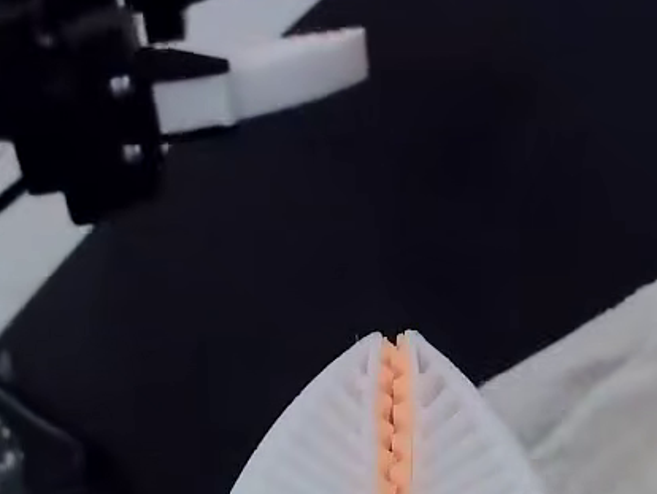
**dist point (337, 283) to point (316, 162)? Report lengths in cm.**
6.9 cm

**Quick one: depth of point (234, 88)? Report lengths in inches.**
8.9 in

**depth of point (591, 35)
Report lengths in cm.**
32.2 cm

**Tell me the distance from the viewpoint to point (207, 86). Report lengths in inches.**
8.8 in

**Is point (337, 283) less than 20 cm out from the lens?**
No

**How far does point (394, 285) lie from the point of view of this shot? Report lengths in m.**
0.318 m

